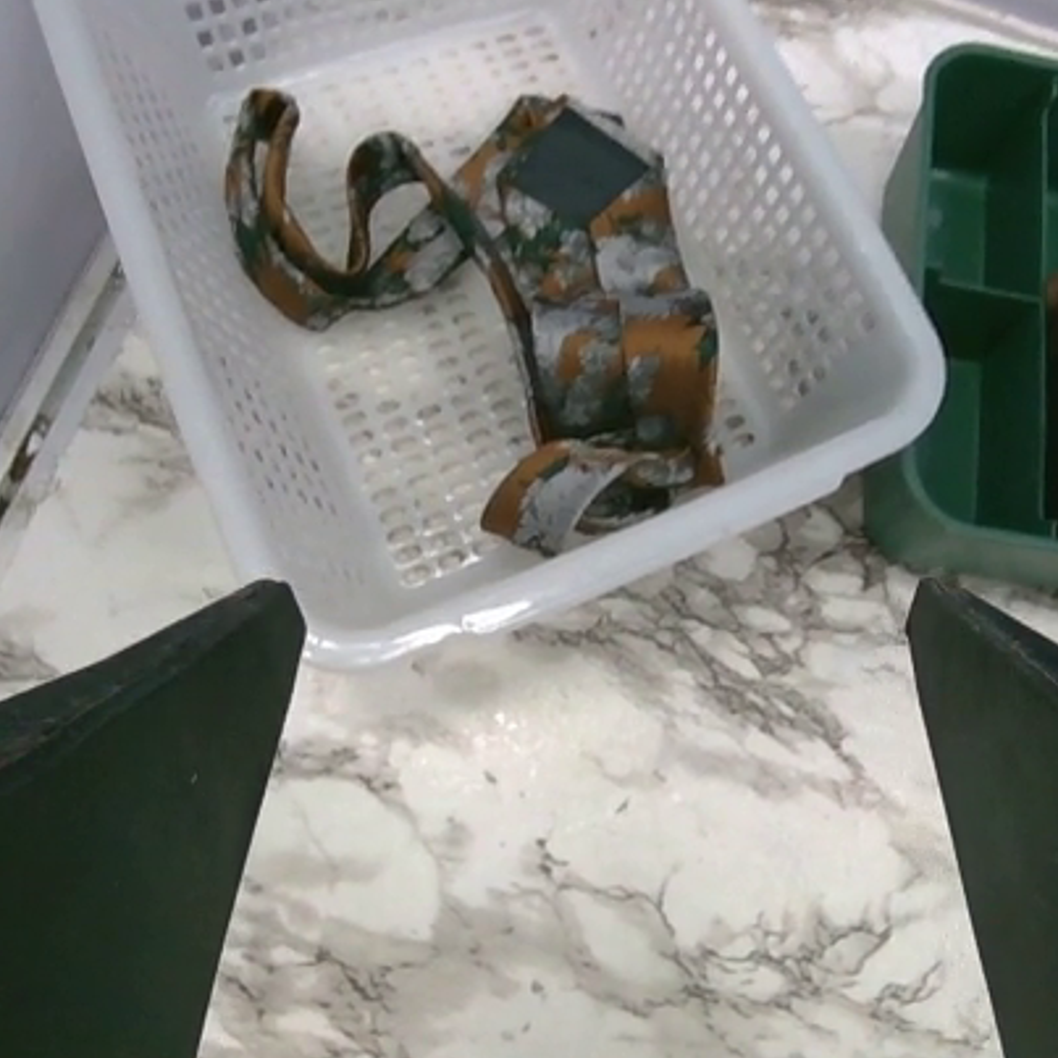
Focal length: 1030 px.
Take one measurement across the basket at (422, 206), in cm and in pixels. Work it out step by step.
True span ≈ 26.4 cm
Endpoints: (140, 312), (784, 71)
Span in the image = √((784 − 140)² + (312 − 71)²) = 688 px
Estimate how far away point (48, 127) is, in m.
0.451
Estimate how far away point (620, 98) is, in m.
0.519
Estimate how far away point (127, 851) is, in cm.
10.1
